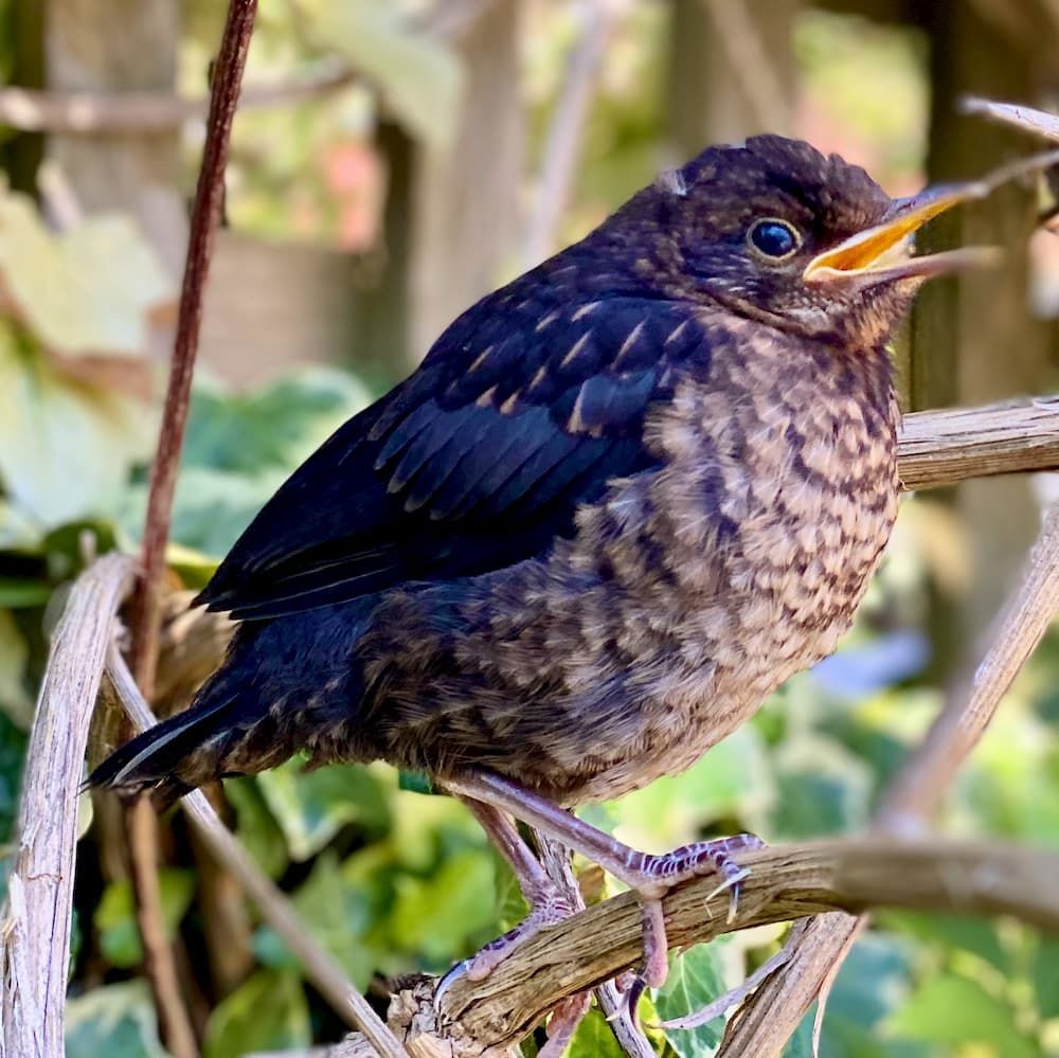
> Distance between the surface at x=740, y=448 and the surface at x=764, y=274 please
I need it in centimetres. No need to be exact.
3 centimetres
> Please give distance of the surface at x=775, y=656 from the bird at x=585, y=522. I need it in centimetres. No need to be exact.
3 centimetres
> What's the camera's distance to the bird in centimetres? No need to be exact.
35 centimetres
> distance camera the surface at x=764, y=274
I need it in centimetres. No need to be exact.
36 centimetres
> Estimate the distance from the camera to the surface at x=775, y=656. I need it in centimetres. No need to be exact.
34 centimetres
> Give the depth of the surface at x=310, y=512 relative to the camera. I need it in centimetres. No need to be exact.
37 centimetres
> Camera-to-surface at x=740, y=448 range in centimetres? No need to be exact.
34 centimetres
